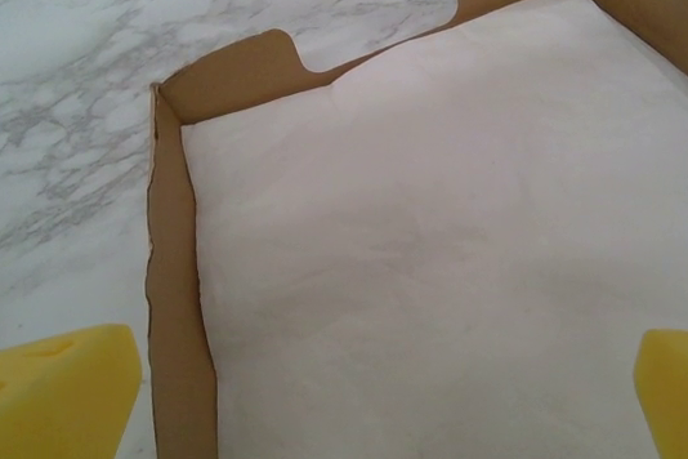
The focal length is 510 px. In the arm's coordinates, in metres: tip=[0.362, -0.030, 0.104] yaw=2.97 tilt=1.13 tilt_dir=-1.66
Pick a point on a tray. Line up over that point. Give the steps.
Tray: pixel (179, 271)
Going straight down, the gripper lands at: (428, 431)
Gap right in the image ≈ -0.082 m
Gap up in the image ≈ 0.049 m
Image right, in the arm's axes = (cos(yaw), sin(yaw)) = (cos(2.97), sin(2.97)) = (-0.985, 0.171)
Image up, in the arm's axes = (-sin(yaw), cos(yaw)) = (-0.171, -0.985)
Move = gap right · image right + gap up · image up = -0.082 · (-0.985, 0.171) + 0.049 · (-0.171, -0.985) = (0.072, -0.062) m
Goal = tip + move = (0.362, -0.030) + (0.072, -0.062) = (0.434, -0.092) m
Distance to move = √(0.072² + (-0.062)²) = 0.095 m
Lined up to begin with (within 0.02 m)? 0.095 ≥ 0.02, so no
